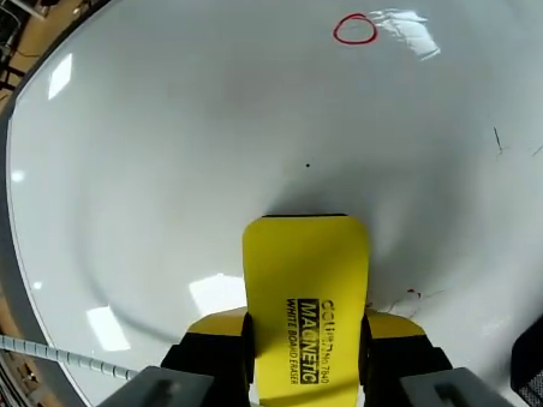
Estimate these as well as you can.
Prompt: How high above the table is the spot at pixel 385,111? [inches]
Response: 0.0

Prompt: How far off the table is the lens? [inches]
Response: 5.0

